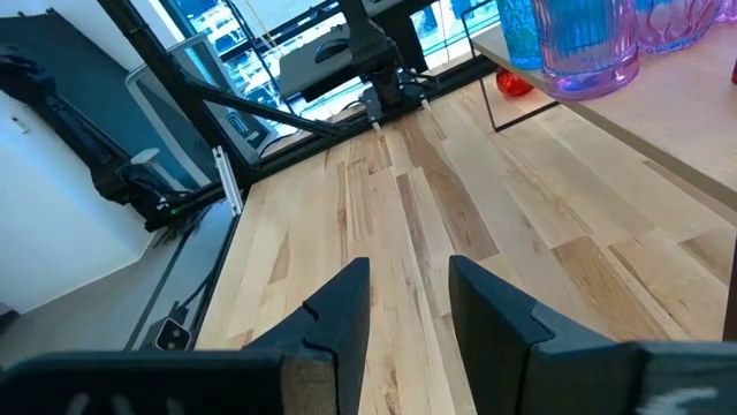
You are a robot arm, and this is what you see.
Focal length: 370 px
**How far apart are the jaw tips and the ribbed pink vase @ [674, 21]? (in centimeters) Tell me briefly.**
My estimate: 28.7 cm.

